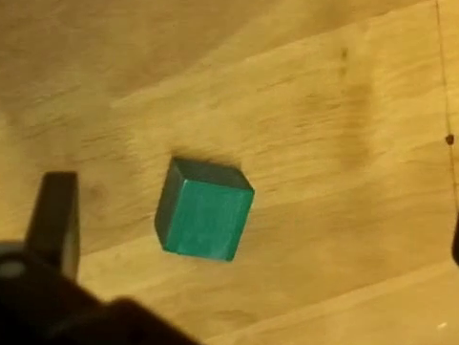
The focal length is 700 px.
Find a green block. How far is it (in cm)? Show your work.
Position in the image: (208, 214)
Endpoints: (193, 256), (215, 161)
Apparent size = sqrt((215 - 193)^2 + (256 - 161)^2) = 98 px
Real size: about 4.9 cm
Depth = focal length * real size / apparent size = 700 * 4.9 / 98 = 35.0 cm
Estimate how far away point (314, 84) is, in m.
0.35
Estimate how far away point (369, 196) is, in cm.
37.8
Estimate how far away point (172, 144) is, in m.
0.35
